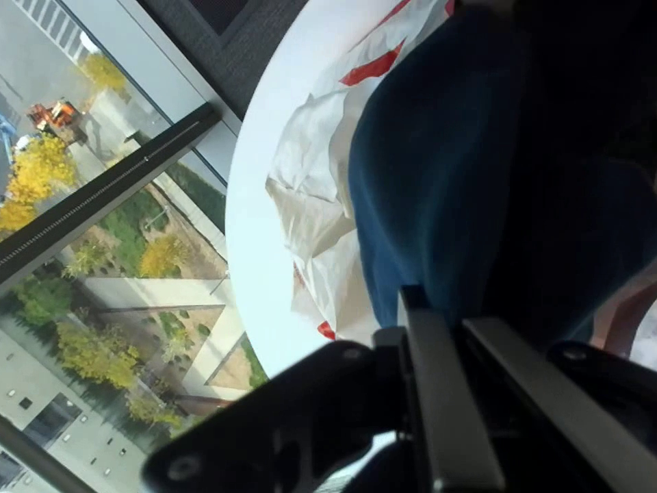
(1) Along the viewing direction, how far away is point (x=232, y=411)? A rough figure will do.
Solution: Close to 10 cm.
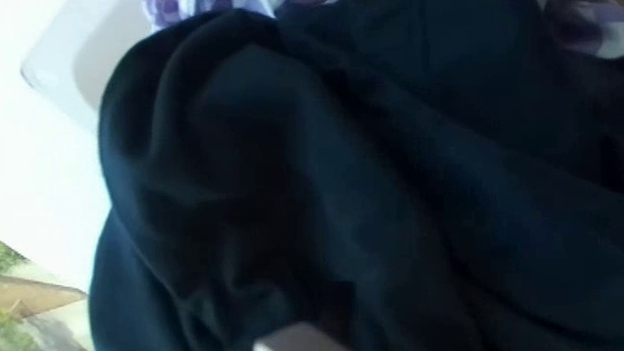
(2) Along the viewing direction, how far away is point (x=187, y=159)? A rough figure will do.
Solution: Close to 20 cm.
